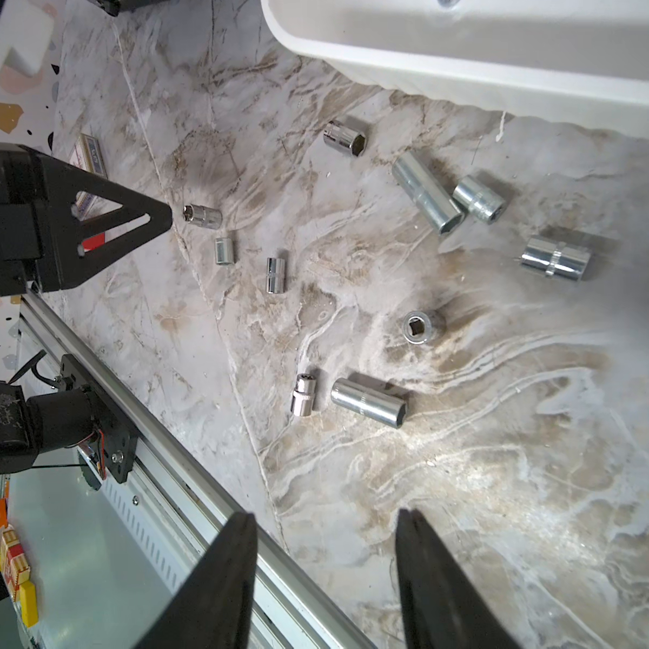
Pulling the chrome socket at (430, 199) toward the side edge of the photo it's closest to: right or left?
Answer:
right
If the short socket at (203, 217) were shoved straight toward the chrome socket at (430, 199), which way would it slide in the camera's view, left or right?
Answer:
right
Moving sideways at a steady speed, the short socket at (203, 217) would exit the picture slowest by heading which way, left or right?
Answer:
right
